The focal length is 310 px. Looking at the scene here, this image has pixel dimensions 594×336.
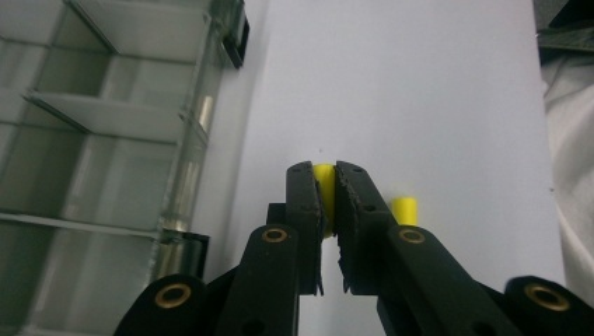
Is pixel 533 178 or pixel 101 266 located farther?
pixel 533 178

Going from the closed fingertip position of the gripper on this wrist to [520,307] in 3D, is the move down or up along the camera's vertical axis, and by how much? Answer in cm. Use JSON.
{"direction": "down", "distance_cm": 1.7}

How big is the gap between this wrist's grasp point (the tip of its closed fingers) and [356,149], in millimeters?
63

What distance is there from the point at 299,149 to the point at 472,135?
101mm

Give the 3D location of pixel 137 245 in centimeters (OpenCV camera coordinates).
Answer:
(-7.8, 3.8, 14.8)

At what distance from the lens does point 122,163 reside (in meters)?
0.16

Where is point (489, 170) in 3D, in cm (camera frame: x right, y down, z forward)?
(10.8, 0.1, 17.0)

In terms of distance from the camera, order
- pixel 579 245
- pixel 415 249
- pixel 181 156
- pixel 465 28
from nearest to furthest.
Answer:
pixel 415 249
pixel 181 156
pixel 579 245
pixel 465 28

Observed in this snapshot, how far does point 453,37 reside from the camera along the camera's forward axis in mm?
191

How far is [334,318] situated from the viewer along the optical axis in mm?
147

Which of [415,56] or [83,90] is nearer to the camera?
[83,90]

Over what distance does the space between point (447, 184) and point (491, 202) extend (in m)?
0.03

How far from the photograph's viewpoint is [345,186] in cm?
8.7

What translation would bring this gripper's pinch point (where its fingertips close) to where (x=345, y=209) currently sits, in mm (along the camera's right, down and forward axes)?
(4, 4, -28)

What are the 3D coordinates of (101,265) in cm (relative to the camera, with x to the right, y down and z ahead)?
(-9.4, 4.7, 14.5)

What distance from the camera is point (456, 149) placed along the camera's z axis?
17.2 cm

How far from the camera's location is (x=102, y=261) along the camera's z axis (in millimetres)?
145

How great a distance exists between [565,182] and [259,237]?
0.20 meters

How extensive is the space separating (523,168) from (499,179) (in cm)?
1.7

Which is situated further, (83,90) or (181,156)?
(83,90)

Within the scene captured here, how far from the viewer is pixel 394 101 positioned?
0.18m

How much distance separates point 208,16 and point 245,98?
1.90 inches

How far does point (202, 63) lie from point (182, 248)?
79mm

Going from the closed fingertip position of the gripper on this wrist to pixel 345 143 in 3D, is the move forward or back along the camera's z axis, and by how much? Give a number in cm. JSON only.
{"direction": "forward", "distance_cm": 5.6}

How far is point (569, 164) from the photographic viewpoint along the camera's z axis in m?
0.18

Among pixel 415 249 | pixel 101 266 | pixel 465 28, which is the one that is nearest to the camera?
pixel 415 249

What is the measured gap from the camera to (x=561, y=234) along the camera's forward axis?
6.66 inches
